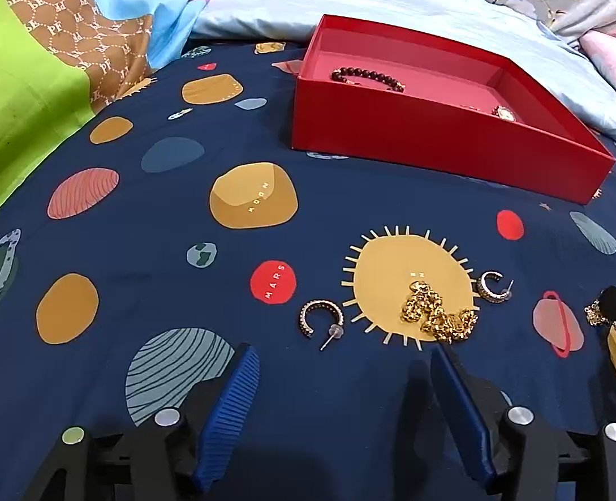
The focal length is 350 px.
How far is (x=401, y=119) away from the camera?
0.614 feet

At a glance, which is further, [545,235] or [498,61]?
[498,61]

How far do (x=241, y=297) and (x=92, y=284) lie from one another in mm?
71

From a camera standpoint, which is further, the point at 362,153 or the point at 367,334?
the point at 362,153

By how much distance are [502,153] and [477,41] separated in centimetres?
39.9

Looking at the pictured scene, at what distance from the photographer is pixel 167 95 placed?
10.47 inches

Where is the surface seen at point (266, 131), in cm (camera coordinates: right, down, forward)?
(-2.9, -8.1, 22.7)

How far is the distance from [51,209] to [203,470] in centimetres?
18.0

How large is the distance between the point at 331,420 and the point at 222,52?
1.258 feet

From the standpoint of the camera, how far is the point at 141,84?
0.949ft

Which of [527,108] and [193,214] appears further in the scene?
[527,108]

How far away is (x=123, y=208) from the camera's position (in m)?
0.169

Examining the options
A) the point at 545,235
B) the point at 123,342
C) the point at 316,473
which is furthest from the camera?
the point at 545,235

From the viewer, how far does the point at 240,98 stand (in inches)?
10.29

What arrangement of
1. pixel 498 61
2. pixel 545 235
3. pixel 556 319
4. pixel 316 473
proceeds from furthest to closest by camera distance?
pixel 498 61 > pixel 545 235 > pixel 556 319 > pixel 316 473

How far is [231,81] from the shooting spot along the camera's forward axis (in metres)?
0.286

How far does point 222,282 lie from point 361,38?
1.127 feet

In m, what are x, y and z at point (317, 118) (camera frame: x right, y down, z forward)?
(0.005, -0.077, 0.194)

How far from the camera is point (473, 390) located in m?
0.082

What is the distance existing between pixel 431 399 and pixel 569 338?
90 mm

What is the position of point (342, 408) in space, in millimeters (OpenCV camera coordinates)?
(11, 56, 114)

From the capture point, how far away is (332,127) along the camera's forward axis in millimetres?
197

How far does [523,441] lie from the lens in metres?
0.059
